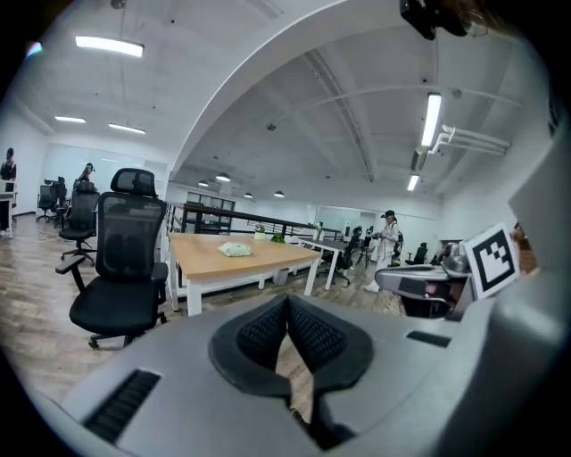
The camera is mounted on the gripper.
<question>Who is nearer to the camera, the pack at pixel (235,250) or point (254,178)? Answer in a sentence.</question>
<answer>Pretty sure it's the pack at pixel (235,250).</answer>
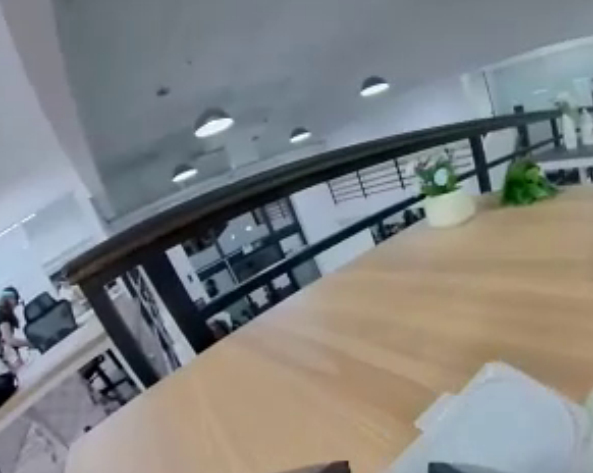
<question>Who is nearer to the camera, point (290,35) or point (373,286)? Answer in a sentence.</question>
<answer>Pretty sure it's point (373,286).</answer>
